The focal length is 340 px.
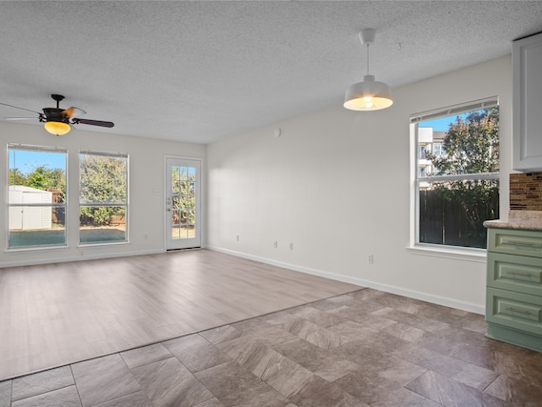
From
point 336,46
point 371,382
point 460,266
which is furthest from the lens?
point 460,266

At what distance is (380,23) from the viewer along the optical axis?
272 cm

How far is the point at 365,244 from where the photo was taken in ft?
15.2

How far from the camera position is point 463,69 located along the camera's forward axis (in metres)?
3.65

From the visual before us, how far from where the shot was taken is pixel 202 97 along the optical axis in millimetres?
4674

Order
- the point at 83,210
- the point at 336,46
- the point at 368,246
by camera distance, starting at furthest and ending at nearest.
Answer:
1. the point at 83,210
2. the point at 368,246
3. the point at 336,46

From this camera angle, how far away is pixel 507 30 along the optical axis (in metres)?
2.83

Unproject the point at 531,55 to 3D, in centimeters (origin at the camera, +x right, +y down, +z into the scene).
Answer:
(225, -127, 290)

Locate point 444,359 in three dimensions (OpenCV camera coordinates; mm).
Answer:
(1299, 1170, 2522)

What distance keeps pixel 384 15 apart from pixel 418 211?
243 cm

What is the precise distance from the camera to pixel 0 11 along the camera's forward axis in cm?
257

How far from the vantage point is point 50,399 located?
2.06 metres

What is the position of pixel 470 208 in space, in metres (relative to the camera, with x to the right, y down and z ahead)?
(2.24, 0.05, 3.78)

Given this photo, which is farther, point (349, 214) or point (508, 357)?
point (349, 214)

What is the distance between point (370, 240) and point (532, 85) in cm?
244

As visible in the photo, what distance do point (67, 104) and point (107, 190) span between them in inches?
101

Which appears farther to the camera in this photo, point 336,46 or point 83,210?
point 83,210

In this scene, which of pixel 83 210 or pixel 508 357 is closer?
pixel 508 357

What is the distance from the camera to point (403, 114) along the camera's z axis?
4187 mm

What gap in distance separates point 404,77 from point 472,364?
3.01 metres

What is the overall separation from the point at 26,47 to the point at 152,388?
3.17 m

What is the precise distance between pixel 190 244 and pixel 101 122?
4.31 m

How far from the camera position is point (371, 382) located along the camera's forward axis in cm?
222
